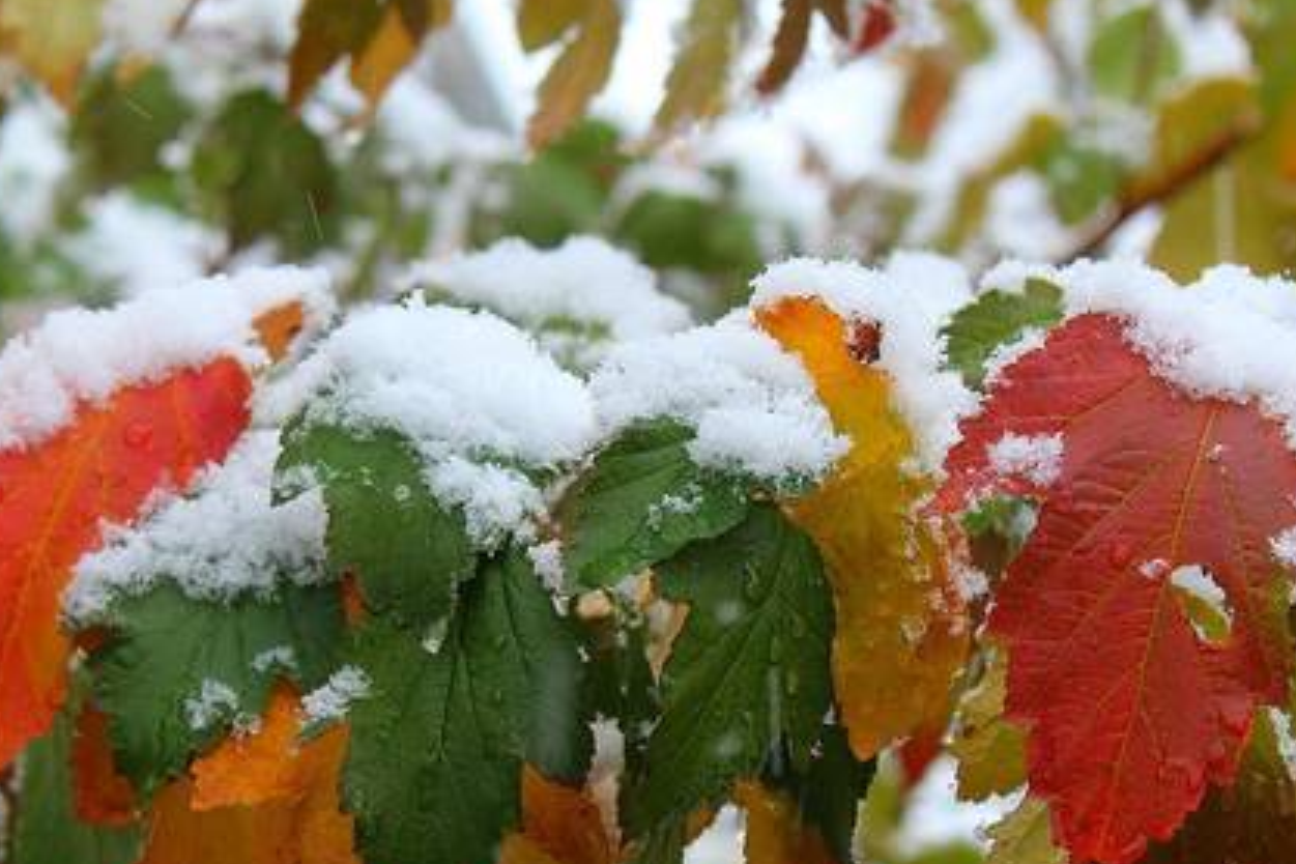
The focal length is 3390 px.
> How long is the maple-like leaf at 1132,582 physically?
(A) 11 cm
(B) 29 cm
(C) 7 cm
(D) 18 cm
C
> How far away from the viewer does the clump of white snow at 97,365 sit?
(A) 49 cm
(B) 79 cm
A
